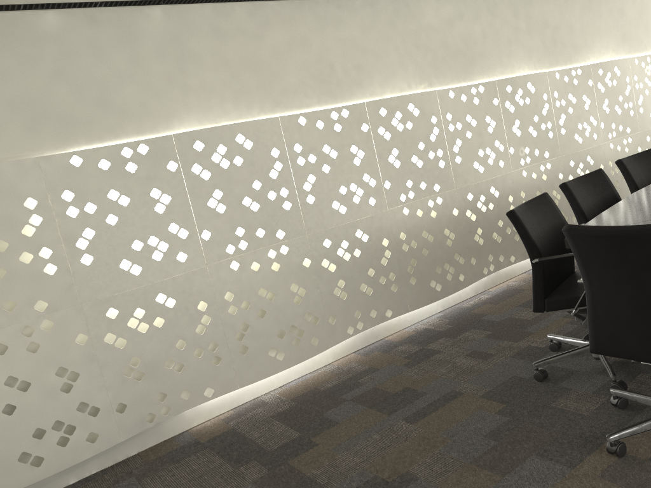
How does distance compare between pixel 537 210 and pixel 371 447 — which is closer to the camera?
pixel 371 447

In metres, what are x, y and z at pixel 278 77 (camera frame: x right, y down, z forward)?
(-0.25, -0.90, 3.06)

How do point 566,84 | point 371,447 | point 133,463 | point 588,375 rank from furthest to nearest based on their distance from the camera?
point 566,84 → point 133,463 → point 588,375 → point 371,447

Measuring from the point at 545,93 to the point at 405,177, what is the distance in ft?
5.12

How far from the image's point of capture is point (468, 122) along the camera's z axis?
3795mm

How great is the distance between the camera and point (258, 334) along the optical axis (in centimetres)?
291

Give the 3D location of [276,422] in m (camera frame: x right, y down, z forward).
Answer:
(-0.23, 0.83, 2.62)

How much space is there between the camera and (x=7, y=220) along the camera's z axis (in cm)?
229

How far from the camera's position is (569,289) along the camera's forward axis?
2.34 metres

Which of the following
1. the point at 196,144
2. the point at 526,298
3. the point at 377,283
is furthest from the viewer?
the point at 526,298

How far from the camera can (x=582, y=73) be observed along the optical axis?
4.53 m

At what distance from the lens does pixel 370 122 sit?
3.33 meters

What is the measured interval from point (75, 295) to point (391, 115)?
6.66 feet

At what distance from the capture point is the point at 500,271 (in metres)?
4.05

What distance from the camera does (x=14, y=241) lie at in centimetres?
231

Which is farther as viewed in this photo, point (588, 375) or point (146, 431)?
point (146, 431)

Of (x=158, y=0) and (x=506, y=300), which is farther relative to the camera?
(x=506, y=300)

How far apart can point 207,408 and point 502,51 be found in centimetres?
316

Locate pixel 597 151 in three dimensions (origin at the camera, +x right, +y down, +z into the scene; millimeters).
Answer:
(2217, -754, 4598)

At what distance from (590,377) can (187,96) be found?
88.4 inches

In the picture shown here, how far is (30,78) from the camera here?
2.41 meters

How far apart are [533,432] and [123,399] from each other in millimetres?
1744

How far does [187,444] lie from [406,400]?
1.03m
